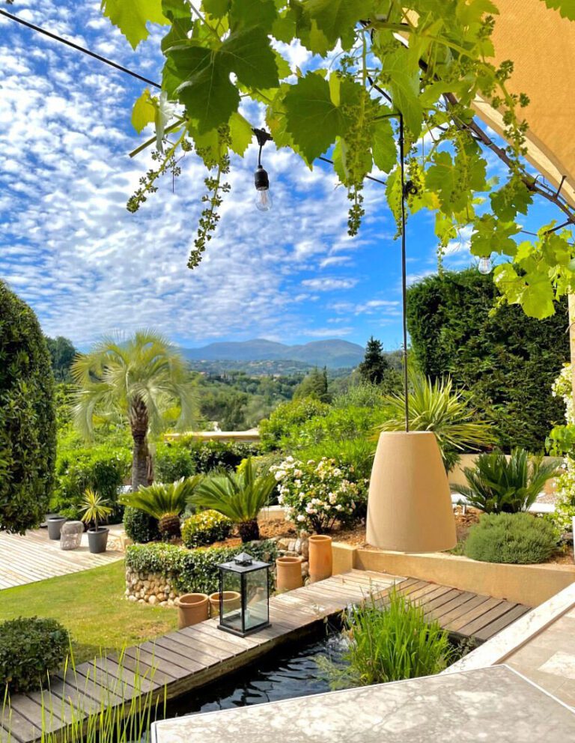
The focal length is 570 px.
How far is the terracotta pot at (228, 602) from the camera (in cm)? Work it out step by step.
Endpoints: (209, 604), (240, 604)
Real size ~ 26.2 cm
Size in pixels = 240 - 209 = 31 px
Distance from the camera = focal length * real size / size in pixels = 570 * 26.2 / 31 = 481.7 cm
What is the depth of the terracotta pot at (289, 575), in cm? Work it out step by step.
Endpoints: (289, 556), (289, 591)
Real size ~ 36.7 cm
Size in pixels = 591 - 556 = 35 px
Distance from the camera = focal length * real size / size in pixels = 570 * 36.7 / 35 = 597.7 cm
